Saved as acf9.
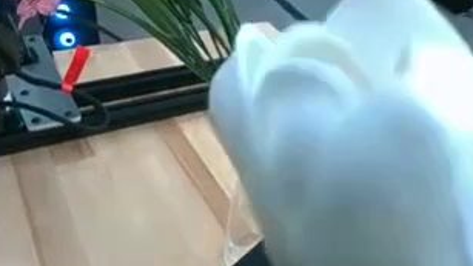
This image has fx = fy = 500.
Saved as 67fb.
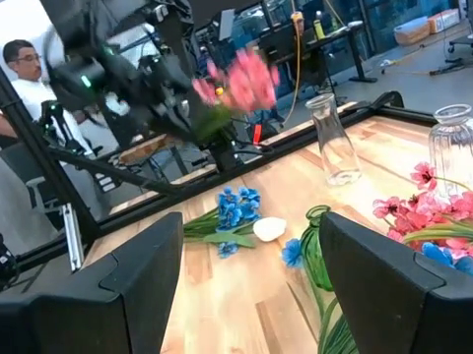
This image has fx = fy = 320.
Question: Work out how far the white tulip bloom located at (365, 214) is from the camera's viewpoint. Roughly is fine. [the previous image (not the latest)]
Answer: Around 6 centimeters

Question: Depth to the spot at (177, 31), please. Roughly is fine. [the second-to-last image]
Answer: Around 28 centimeters

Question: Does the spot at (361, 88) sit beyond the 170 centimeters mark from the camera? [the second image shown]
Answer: Yes

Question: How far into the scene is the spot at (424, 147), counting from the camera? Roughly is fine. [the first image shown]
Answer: Around 6 centimeters

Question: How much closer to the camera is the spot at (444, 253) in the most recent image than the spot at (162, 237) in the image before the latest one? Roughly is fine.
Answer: 19 centimeters

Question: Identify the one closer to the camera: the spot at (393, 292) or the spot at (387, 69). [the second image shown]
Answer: The spot at (393, 292)

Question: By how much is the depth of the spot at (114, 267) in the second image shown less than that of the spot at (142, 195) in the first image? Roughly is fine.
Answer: 42 centimeters

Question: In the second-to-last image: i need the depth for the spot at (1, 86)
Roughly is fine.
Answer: Around 51 centimeters

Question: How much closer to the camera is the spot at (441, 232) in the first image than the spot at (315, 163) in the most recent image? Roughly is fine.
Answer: 48 centimeters

